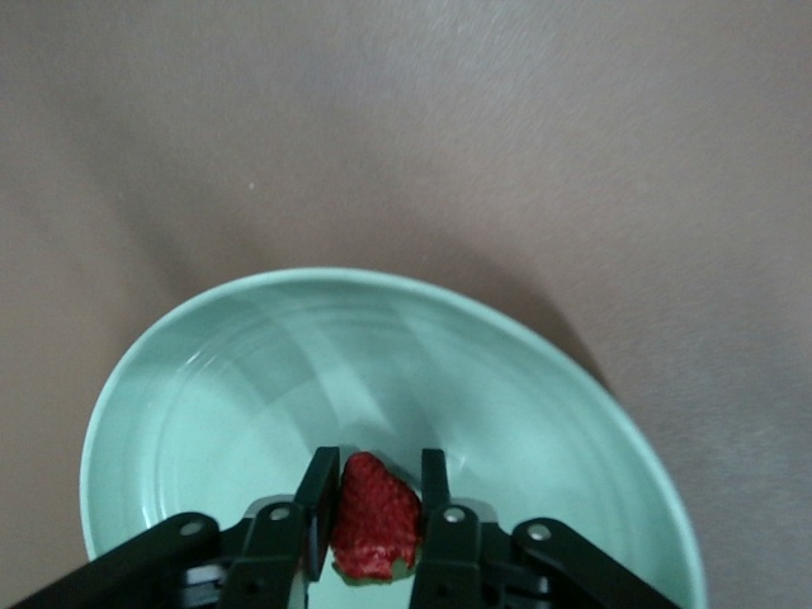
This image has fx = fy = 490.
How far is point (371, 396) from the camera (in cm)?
15.8
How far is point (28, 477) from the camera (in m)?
0.212
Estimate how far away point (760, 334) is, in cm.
13.1
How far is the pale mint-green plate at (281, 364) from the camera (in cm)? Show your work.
True size ≈ 16.3 cm
Opposite edges: (98, 402), (650, 450)
Size in pixels = sqrt((650 - 98)^2 + (450 - 402)^2) = 554 px
Distance = focal length * true size / size in pixels = 490 * 16.3 / 554 = 14.4 cm
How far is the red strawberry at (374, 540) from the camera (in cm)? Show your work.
True size ≈ 3.0 cm
Opposite edges: (368, 578), (387, 470)
Size in pixels = sqrt((387 - 368)^2 + (578 - 470)^2) = 110 px
Distance = focal length * true size / size in pixels = 490 * 3.0 / 110 = 13.4 cm
